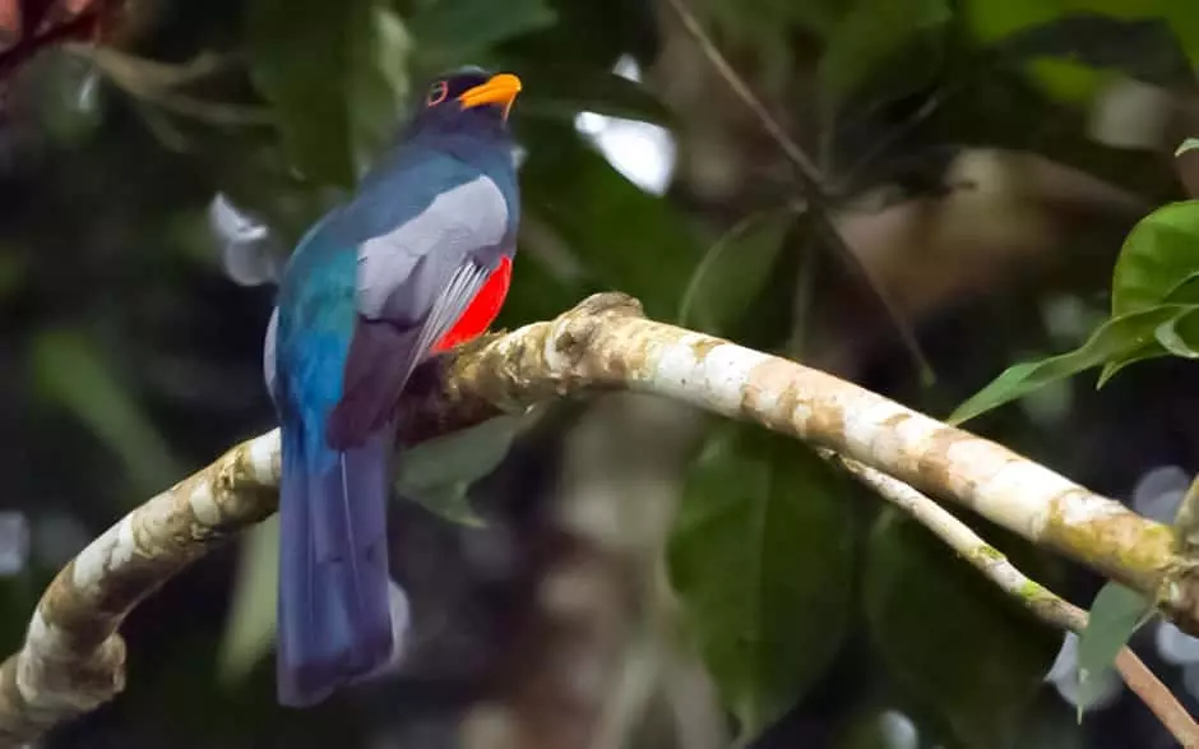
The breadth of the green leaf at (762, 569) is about 4 inches.
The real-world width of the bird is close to 4 inches.
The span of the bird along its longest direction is 11 inches.
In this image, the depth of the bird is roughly 36 inches.
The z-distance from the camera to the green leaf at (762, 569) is 43 inches.
